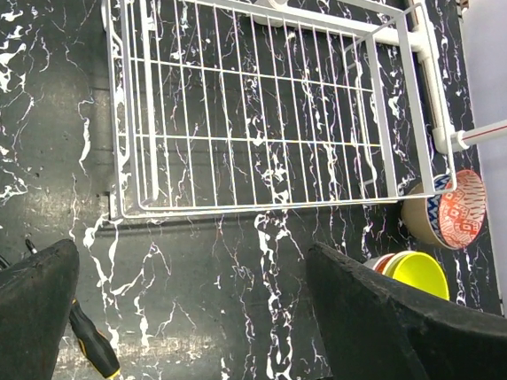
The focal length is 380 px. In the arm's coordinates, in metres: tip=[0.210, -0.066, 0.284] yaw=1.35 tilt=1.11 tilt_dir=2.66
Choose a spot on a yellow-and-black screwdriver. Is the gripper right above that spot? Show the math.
Yellow-and-black screwdriver: at (95, 346)
Spot straight below the gripper: (72, 258)
Error right in the picture ≈ 0.022 m
Error up in the picture ≈ -0.083 m
Picture right, in the arm's axes = (cos(yaw), sin(yaw)) = (cos(1.35), sin(1.35)) = (0.219, 0.976)
Picture up, in the arm's axes = (-sin(yaw), cos(yaw)) = (-0.976, 0.219)
Move = error right * picture right + error up * picture up = 0.022 * (0.219, 0.976) + (-0.083) * (-0.976, 0.219) = (0.086, 0.003) m
New position = tip + move = (0.210, -0.066) + (0.086, 0.003) = (0.296, -0.063) m
Length of the move = sqrt(0.086^2 + 0.003^2) = 0.086 m
Lined up (within 0.02 m)? 0.086 >= 0.02, so no
